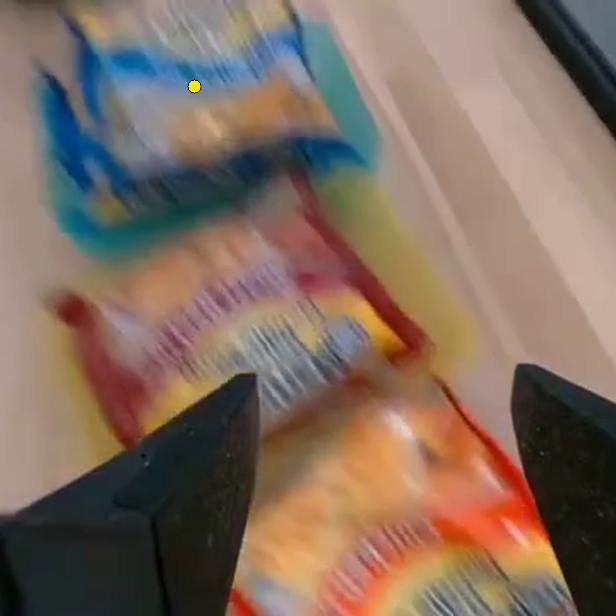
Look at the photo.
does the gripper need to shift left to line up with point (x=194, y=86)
yes
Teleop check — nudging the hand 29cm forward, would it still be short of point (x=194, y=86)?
no
